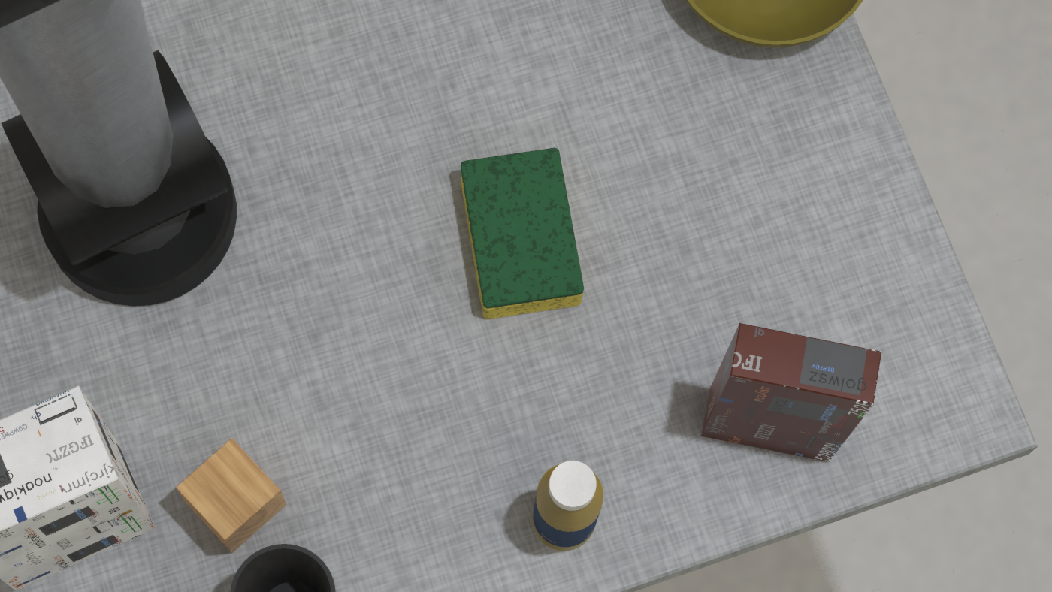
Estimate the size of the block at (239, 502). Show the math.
Real size ≈ 5.9 cm
Edge pixels: (203, 463), (260, 526)
Size in pixels = √((260 - 203)² + (526 - 463)²) = 85 px
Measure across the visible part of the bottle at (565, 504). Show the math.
Real size ≈ 4.3 cm
Edge pixels: (536, 495), (598, 515)
Size in pixels = √((598 - 536)² + (515 - 495)²) = 65 px
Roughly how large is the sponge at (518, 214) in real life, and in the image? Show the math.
Real size ≈ 11.5 cm
Edge pixels: (508, 154), (535, 311)
Size in pixels = √((535 - 508)² + (311 - 154)²) = 159 px
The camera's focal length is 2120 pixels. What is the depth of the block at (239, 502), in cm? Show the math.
Distance from the camera = focal length · real size / size in pixels = 2120 · 5.9 / 85 = 147.2 cm
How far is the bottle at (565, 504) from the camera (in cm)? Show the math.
Distance from the camera = focal length · real size / size in pixels = 2120 · 4.3 / 65 = 140.2 cm
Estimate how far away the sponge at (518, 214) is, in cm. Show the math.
Distance from the camera = focal length · real size / size in pixels = 2120 · 11.5 / 159 = 153.3 cm
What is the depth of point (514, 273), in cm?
148.7
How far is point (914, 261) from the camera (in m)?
1.53
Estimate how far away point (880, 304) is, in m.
1.52
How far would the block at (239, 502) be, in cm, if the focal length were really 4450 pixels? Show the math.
Distance from the camera = focal length · real size / size in pixels = 4450 · 5.9 / 85 = 308.9 cm
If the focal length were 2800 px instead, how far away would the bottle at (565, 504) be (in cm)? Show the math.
Distance from the camera = focal length · real size / size in pixels = 2800 · 4.3 / 65 = 185.2 cm
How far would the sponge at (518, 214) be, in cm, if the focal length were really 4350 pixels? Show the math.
Distance from the camera = focal length · real size / size in pixels = 4350 · 11.5 / 159 = 314.6 cm
